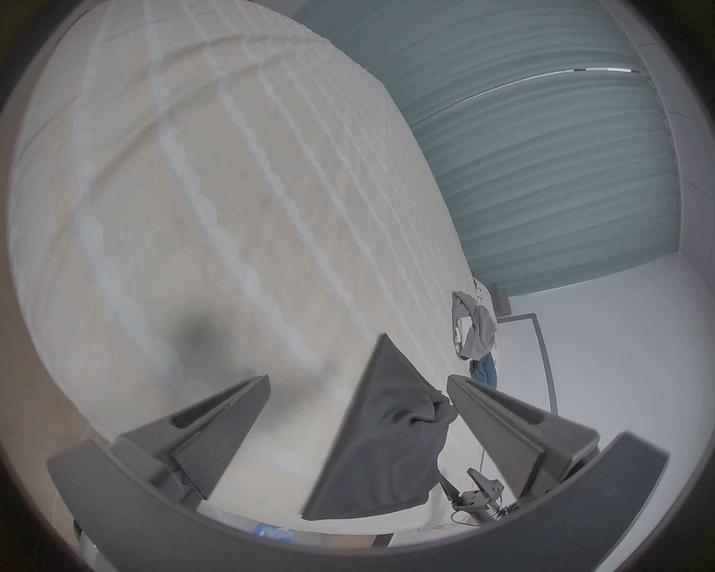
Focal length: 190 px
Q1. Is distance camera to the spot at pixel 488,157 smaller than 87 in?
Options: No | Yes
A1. Yes

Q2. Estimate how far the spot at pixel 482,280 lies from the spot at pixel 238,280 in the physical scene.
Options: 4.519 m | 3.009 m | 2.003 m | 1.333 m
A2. 2.003 m

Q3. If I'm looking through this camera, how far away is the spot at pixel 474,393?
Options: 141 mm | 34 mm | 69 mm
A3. 69 mm

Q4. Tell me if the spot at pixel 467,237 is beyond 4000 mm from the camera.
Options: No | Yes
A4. No

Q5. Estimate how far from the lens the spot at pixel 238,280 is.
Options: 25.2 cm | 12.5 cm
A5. 12.5 cm

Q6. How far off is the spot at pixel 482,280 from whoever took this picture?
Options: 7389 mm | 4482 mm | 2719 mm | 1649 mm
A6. 1649 mm

